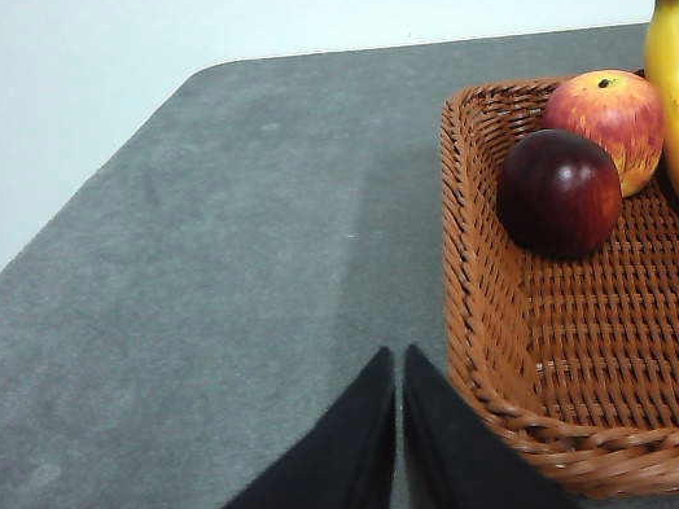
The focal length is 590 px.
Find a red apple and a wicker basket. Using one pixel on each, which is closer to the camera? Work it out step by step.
Red apple: pixel (613, 108), depth: about 32.2 cm
Wicker basket: pixel (630, 367), depth: about 25.1 cm
Compare the depths: 25.1 < 32.2
Closer: wicker basket
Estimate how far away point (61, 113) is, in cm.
73.9
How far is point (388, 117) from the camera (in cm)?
52.7
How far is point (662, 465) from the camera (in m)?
0.161
